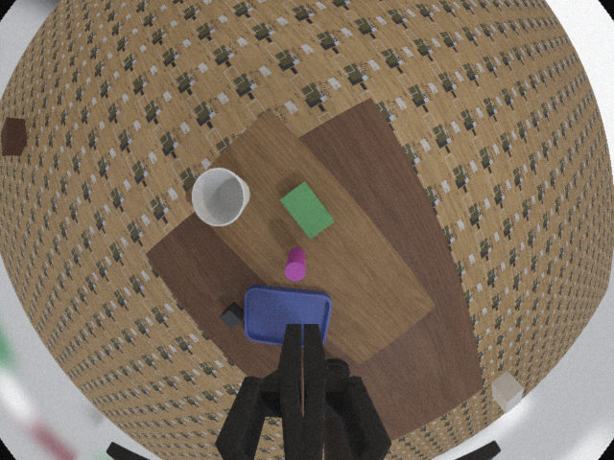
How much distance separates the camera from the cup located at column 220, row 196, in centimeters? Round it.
Around 42 centimeters.

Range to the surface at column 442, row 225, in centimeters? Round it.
Depth: 123 centimeters.

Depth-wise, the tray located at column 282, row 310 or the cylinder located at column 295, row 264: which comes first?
The cylinder is the nearer one.

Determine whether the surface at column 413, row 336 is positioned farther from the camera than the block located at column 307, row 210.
Yes.

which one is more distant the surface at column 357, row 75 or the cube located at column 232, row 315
Farther: the surface at column 357, row 75

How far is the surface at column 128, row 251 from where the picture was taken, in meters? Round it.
Its depth is about 1.24 meters.

